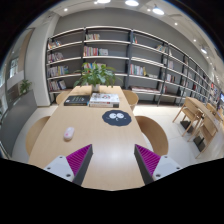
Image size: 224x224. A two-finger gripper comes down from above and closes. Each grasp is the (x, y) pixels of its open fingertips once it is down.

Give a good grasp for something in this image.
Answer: [[63, 133], [76, 135]]

